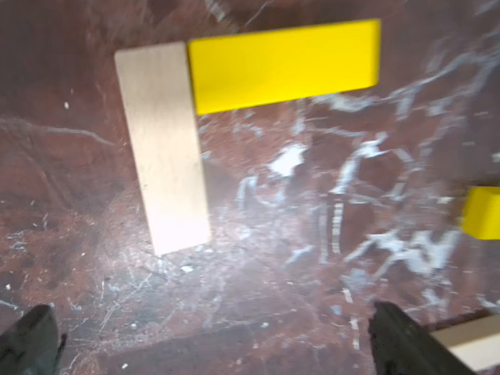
Question: Where do I need to move, side to side and up and down, to be pointing at the pale tan wooden bar seen at (166,147)?
Answer: 0.8in to the left / 0.9in up.

Question: which way to nudge the arm for the bright yellow rectangular bar seen at (284,67), left or right
Answer: Right.

Question: How far ahead, along the approach direction, is the pale tan wooden bar seen at (166,147) from the gripper fingers?
Answer: 2.4in.

